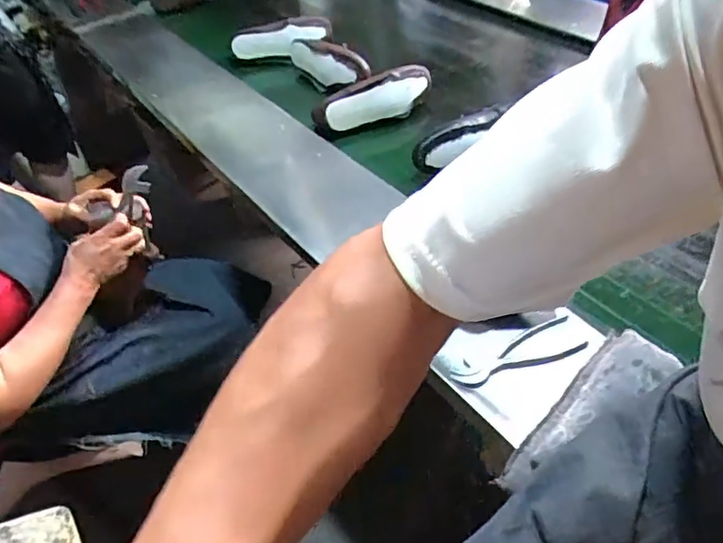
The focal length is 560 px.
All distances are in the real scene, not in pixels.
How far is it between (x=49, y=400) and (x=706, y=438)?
98.2 cm

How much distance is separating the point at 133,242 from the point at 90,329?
0.209 metres

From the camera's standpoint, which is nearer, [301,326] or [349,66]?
[301,326]

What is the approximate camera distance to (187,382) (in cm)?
108.7

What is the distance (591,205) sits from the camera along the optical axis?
0.245 meters

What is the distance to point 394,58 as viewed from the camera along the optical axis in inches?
86.73

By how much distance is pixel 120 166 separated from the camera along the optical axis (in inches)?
94.62

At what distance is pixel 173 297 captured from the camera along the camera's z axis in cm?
114.6

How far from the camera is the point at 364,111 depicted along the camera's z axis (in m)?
1.264

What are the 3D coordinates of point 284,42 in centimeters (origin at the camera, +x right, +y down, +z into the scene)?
(-20.6, -62.1, 153.4)

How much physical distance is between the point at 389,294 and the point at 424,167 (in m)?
0.861

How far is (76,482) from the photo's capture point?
3.731 ft

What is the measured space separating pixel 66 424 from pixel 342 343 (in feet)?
3.091

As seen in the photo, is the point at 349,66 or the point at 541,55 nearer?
the point at 349,66

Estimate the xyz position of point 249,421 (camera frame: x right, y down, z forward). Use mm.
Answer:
(-48, 66, 247)

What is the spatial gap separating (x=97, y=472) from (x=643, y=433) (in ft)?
3.443

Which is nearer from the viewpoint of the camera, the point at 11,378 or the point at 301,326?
the point at 301,326

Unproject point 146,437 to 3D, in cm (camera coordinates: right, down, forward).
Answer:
(-42.1, 32.5, 112.1)

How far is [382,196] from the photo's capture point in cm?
111.1

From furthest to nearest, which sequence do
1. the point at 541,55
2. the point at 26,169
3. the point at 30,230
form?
the point at 26,169
the point at 541,55
the point at 30,230

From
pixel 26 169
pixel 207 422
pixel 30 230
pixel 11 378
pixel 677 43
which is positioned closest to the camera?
pixel 677 43

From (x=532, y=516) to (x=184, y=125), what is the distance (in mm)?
1480

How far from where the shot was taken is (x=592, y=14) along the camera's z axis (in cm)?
156.1
